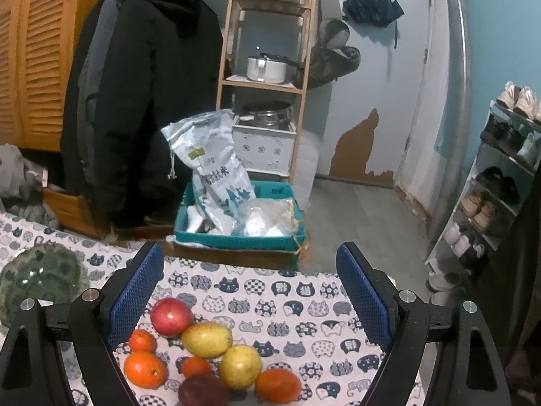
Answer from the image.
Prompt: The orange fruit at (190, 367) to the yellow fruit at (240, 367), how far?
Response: The actual distance between the orange fruit at (190, 367) and the yellow fruit at (240, 367) is close to 0.075 meters.

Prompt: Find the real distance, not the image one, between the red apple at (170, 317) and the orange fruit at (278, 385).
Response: The straight-line distance between the red apple at (170, 317) and the orange fruit at (278, 385) is 0.192 meters.

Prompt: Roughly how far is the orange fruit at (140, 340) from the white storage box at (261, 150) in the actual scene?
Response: In the real scene, the orange fruit at (140, 340) and the white storage box at (261, 150) are separated by 0.691 meters, point to point.

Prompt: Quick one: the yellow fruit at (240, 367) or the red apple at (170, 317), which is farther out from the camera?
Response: As for the red apple at (170, 317) and the yellow fruit at (240, 367), the farther away is the red apple.

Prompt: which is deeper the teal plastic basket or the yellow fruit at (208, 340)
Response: Measured from the camera, the farther of the teal plastic basket and the yellow fruit at (208, 340) is the teal plastic basket.

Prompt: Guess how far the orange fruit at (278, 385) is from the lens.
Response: The range from the camera to the orange fruit at (278, 385) is 0.251 meters.

